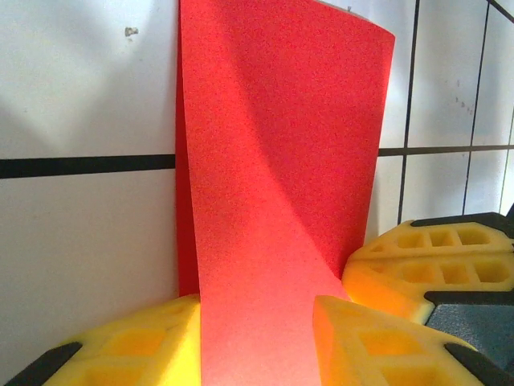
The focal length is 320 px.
- How far the fingers are from the red paper sheet at (286, 76), in cm? Answer in JSON.
- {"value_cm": 7.6}
